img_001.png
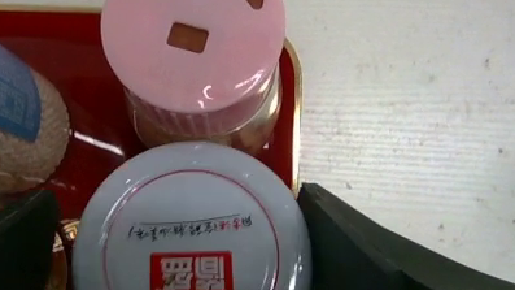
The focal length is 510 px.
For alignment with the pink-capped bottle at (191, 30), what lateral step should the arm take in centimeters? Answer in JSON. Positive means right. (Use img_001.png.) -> {"right_cm": 0.5}
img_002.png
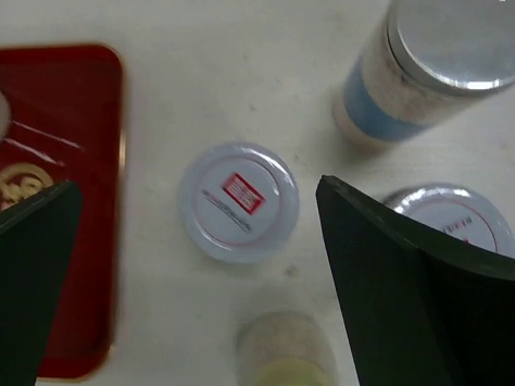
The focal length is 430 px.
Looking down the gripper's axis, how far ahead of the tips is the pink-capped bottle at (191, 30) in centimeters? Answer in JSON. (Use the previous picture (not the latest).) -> {"result_cm": 1.8}
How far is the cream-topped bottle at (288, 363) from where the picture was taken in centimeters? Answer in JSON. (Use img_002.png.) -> {"result_cm": 21.5}
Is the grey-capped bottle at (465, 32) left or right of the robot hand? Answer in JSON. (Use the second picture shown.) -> {"result": "right"}
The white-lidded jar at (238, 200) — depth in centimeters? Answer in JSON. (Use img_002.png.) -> {"result_cm": 21.6}
